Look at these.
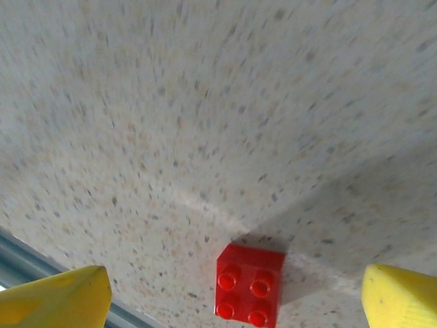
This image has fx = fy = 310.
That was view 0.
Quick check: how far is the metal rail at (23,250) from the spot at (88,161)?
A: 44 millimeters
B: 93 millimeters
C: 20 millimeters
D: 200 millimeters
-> B: 93 millimeters
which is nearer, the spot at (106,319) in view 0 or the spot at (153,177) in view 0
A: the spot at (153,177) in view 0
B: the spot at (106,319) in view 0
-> A: the spot at (153,177) in view 0
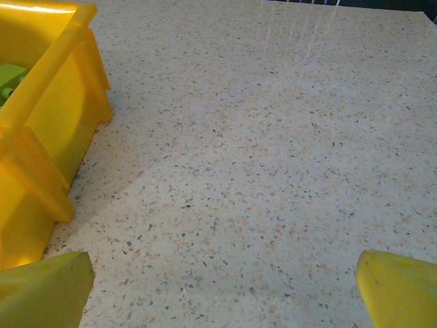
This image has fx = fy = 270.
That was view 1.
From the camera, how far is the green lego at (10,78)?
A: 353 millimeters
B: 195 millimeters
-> B: 195 millimeters
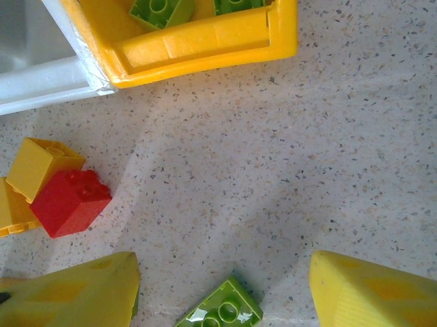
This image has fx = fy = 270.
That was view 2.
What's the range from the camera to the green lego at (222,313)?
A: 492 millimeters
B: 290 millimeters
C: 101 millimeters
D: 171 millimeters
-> D: 171 millimeters
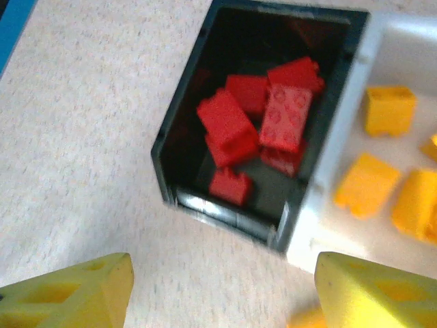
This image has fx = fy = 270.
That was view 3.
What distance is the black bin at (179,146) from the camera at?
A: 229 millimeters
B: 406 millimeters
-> A: 229 millimeters
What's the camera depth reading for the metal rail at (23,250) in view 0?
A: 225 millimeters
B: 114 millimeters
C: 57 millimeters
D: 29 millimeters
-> A: 225 millimeters
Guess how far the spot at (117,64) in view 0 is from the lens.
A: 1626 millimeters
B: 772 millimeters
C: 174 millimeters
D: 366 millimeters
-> C: 174 millimeters
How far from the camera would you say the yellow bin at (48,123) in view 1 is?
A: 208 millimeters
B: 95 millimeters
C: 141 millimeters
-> C: 141 millimeters
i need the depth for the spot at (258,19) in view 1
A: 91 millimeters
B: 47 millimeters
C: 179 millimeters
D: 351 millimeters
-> D: 351 millimeters
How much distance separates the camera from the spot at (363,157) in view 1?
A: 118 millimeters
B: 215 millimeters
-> B: 215 millimeters
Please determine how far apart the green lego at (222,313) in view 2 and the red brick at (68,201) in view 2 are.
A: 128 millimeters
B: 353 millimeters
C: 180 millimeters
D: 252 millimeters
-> A: 128 millimeters
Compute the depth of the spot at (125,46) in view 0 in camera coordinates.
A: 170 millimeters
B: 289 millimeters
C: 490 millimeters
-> A: 170 millimeters
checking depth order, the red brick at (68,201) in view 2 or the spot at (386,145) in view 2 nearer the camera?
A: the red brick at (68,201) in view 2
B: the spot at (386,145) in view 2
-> B: the spot at (386,145) in view 2
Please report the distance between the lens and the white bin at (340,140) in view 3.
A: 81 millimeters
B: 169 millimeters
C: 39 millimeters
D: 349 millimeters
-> B: 169 millimeters
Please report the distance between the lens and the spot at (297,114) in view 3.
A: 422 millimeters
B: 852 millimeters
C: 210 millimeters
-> C: 210 millimeters
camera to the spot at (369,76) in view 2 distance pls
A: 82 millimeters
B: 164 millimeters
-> B: 164 millimeters
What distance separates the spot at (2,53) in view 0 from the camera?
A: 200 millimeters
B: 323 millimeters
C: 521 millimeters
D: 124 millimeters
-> A: 200 millimeters
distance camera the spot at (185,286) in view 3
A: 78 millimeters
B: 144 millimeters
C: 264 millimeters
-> C: 264 millimeters
